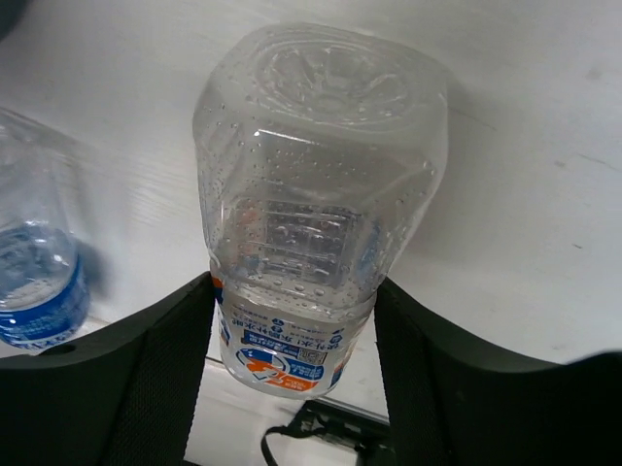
distance from fingertips to the white-blue label @ [284, 348] - 2.6 centimeters
the blue-label bottle @ [34, 282] lateral side - left
the blue-label bottle @ [34, 282] distance along gripper axis - 3.9 centimeters
